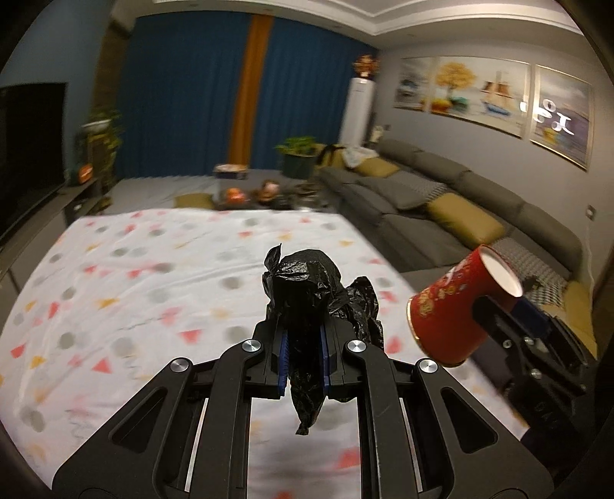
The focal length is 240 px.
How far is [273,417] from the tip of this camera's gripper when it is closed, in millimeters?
157

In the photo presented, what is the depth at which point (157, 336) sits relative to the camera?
0.779 feet

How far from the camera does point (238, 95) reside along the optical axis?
2.528 m

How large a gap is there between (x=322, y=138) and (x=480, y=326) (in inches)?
139.29

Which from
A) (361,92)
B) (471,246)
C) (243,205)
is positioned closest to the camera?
(243,205)

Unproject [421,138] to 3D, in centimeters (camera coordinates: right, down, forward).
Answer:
(139.1, -126.2, 232.9)

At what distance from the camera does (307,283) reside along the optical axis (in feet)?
0.290

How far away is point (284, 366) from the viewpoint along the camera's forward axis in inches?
2.78

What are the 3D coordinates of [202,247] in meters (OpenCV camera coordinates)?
(-0.199, 0.005, 0.426)

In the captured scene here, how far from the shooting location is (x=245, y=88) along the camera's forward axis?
250.9 cm

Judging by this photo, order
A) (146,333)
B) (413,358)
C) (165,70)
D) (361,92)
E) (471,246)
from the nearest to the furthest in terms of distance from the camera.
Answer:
(146,333)
(413,358)
(471,246)
(165,70)
(361,92)

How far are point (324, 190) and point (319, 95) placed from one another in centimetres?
157.8

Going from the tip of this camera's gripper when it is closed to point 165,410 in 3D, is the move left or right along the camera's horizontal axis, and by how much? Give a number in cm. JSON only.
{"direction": "left", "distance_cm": 3.7}

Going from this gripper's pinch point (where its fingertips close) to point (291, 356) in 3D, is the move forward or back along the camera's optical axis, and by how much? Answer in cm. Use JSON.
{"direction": "back", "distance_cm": 3.7}

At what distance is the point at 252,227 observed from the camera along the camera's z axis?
0.530 metres

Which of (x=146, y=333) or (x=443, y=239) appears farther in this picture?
(x=443, y=239)

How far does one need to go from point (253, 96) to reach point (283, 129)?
0.657m

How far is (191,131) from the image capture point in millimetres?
2539

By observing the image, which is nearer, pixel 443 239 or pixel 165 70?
pixel 443 239

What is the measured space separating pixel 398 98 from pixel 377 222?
84.64 inches

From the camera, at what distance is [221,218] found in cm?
53.7

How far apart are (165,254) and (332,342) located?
0.405m

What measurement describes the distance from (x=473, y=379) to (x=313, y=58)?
3.662 meters

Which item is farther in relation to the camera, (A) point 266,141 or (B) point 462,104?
(A) point 266,141

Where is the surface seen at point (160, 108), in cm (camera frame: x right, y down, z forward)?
(-185.9, -175.9, 221.0)

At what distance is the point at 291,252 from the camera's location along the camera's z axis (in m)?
0.467

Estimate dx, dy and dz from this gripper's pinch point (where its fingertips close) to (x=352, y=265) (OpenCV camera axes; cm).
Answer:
(9.7, 0.8, 33.6)
